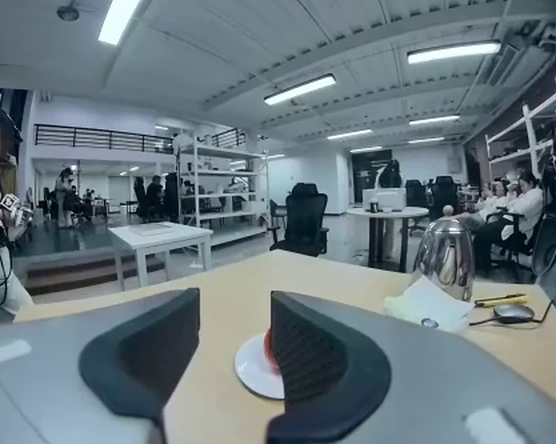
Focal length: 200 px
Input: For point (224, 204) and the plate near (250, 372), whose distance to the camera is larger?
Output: point (224, 204)
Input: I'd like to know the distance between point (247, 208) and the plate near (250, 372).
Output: about 3.91 metres
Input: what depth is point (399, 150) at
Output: about 4.73 metres
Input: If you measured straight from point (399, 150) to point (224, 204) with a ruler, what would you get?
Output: about 4.57 metres
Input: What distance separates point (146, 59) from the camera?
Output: about 1.69 metres
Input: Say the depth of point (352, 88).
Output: about 3.24 metres
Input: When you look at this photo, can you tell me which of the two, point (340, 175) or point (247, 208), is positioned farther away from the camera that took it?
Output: point (340, 175)
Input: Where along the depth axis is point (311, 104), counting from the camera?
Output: about 3.88 metres
